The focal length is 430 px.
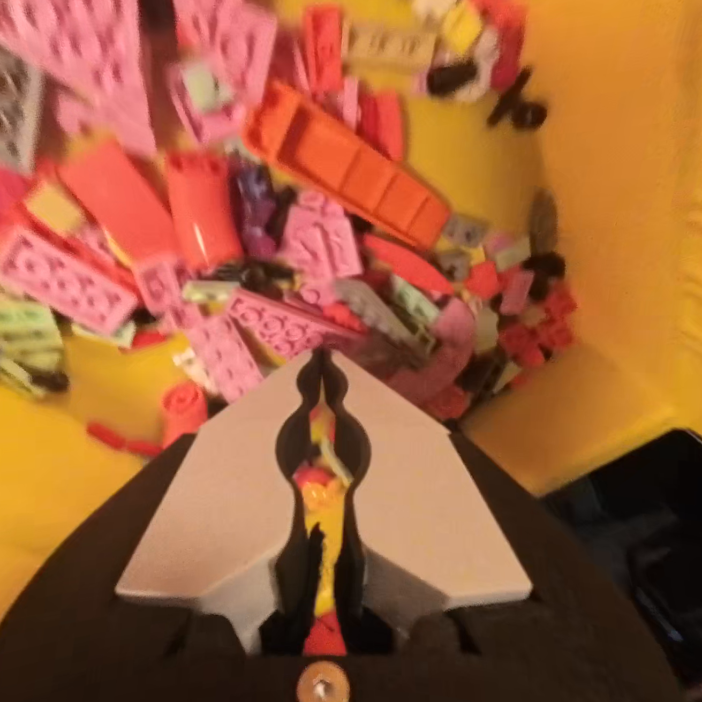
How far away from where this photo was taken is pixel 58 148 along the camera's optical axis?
10.5 cm

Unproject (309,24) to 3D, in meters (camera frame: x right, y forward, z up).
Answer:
(-0.010, 0.107, 0.073)

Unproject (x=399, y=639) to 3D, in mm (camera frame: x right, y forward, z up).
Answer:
(9, 79, -56)

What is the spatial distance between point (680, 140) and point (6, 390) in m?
0.20

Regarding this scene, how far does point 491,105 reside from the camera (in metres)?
0.14

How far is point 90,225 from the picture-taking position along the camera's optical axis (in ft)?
0.37

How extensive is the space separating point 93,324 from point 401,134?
0.10m

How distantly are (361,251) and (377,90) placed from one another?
4.2cm

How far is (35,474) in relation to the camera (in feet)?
0.41

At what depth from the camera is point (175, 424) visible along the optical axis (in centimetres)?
15.3

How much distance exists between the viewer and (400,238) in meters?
0.14

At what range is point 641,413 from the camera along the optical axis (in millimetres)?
174

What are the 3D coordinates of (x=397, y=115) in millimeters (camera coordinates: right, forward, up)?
(12, 122, 61)

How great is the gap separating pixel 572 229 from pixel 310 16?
0.348 ft

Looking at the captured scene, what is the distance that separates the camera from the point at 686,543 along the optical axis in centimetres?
134.4

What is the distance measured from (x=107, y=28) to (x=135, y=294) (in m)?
0.06

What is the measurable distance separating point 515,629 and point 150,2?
0.447 feet

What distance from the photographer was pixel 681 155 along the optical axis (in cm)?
10.7
